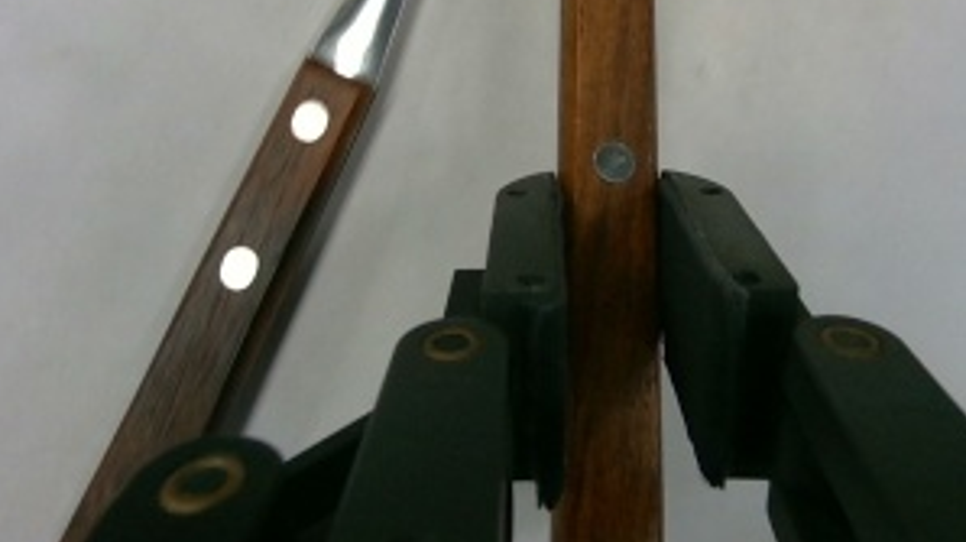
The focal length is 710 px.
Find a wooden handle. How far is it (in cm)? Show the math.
Position in the image: (238, 300)
Endpoints: (180, 311), (261, 352)
Apparent size = √((261 - 180)² + (352 - 311)²) = 91 px
Physical size ≈ 1.5 cm
Depth = focal length · physical size / apparent size = 710 · 1.5 / 91 = 11.7 cm
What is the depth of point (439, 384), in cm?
6.1
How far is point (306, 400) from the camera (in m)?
0.123
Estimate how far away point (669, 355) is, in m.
0.088
